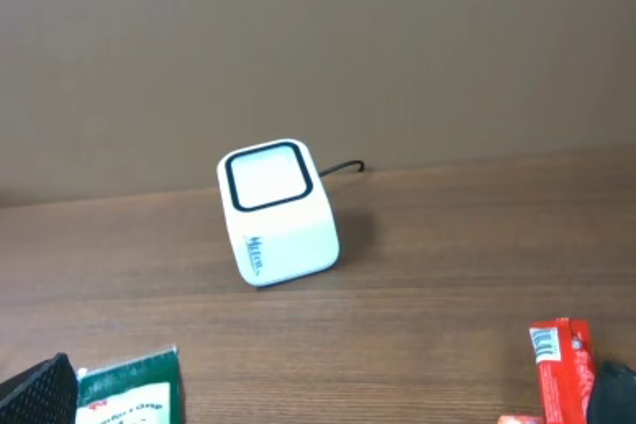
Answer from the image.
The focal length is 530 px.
the white barcode scanner, width
About 8.9 cm.
how far away is the white barcode scanner from the camera in this shot
Depth: 46.7 cm.
